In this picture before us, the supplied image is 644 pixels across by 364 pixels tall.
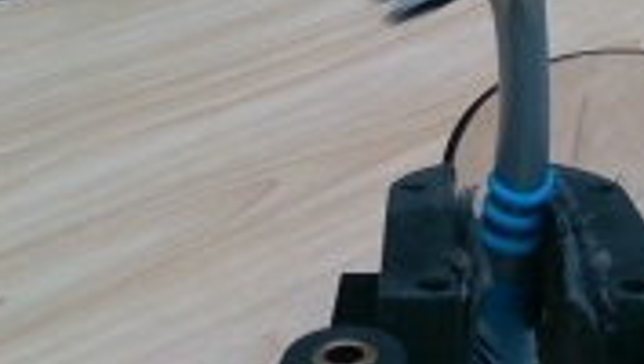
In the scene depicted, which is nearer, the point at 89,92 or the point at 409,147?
the point at 409,147

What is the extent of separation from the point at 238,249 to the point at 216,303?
2.2 centimetres

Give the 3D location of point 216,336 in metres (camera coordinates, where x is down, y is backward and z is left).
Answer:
(0.049, -0.254, 0.032)

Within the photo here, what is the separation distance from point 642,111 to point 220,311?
14.8 centimetres

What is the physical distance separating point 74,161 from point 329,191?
0.330 feet

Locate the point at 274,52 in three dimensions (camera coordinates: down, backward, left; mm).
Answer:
(-56, -346, 19)

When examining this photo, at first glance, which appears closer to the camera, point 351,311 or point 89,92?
point 351,311

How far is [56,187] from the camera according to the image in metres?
0.307

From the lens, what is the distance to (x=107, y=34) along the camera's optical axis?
368mm

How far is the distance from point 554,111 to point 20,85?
248 mm

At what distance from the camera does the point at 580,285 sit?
0.271 feet

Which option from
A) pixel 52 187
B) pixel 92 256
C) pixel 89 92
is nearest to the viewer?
pixel 92 256

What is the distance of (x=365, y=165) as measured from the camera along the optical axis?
0.967 feet

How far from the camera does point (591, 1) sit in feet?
1.134

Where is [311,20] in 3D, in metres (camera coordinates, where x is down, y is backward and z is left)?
(-0.073, -0.359, 0.004)

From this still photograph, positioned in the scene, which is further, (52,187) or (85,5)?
(85,5)

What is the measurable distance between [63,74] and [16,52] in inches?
1.18

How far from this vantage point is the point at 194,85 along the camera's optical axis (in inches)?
13.27

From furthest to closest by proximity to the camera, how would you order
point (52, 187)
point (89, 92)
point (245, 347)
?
point (89, 92) > point (52, 187) > point (245, 347)

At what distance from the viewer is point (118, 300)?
0.881ft

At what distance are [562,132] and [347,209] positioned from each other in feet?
0.358

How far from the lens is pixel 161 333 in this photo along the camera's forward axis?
0.258 m

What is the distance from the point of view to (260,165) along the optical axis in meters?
0.301
